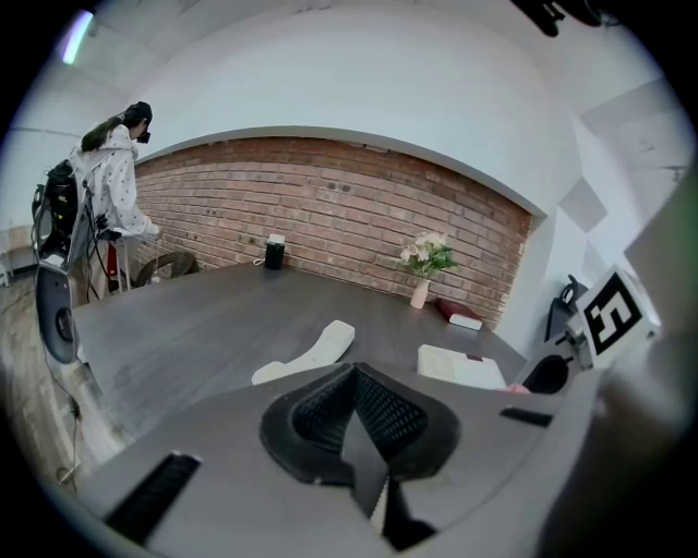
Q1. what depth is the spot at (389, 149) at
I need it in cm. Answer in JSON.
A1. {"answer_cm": 66.3}

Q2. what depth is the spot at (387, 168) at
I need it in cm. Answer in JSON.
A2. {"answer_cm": 68.9}

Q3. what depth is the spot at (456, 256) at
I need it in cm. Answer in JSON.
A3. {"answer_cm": 74.7}

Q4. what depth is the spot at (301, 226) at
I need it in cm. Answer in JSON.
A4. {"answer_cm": 78.5}

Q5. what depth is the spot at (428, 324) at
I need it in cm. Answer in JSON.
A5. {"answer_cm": 53.5}

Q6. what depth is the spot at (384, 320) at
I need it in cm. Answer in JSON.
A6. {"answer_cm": 48.7}

